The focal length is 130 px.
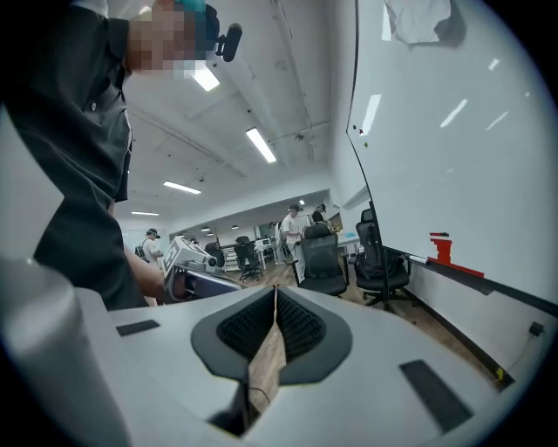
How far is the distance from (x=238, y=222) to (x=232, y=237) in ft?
2.172

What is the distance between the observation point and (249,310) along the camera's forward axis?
0.246ft

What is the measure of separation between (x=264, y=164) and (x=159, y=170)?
311.3cm

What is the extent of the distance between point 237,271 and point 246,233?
1474 millimetres

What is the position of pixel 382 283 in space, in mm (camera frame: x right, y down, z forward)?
(964, 569, 976)

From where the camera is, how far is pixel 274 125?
2.318 metres

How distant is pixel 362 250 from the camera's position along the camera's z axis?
125.8cm

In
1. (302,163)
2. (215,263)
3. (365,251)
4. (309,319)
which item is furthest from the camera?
(302,163)

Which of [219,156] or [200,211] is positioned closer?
[219,156]

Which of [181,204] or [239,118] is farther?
[181,204]

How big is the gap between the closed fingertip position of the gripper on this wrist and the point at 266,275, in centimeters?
374.3

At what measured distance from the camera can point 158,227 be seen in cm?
459.3

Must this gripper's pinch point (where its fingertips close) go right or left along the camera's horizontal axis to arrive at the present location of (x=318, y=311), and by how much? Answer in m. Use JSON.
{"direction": "right", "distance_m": 0.030}

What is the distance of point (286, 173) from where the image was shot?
398.9 cm

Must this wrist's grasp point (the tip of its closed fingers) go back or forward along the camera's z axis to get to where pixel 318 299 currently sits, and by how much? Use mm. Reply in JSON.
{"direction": "back", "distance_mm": 27}

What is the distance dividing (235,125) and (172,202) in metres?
4.473

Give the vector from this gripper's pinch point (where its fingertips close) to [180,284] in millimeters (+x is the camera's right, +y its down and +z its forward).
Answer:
(-157, 50, 70)

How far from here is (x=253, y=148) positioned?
3075 millimetres

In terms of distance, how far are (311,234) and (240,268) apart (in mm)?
2347

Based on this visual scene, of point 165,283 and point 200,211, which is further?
point 200,211

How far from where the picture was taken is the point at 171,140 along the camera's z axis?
2095 millimetres

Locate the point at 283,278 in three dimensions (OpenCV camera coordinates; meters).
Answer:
(0.122, 1.369, 3.085)

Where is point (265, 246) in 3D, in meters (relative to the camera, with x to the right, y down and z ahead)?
(-0.462, 0.844, 4.491)

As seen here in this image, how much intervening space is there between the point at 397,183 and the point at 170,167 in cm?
448.3

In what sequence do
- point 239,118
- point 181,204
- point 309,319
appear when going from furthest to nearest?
1. point 181,204
2. point 239,118
3. point 309,319

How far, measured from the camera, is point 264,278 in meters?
3.362

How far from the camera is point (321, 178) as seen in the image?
3.728 metres
